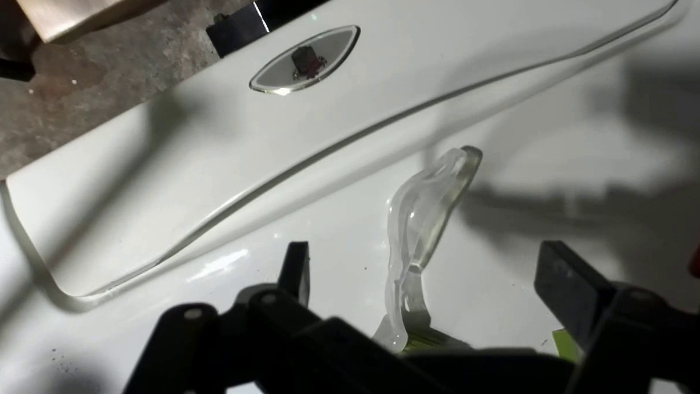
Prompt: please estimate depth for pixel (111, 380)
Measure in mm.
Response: 345

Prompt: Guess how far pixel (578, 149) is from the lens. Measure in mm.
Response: 317

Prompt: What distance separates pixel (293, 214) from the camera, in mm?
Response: 331

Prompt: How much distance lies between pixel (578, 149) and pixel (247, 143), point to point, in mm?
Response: 251

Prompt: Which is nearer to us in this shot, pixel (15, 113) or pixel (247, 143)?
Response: pixel (247, 143)

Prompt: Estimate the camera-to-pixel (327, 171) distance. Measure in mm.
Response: 331

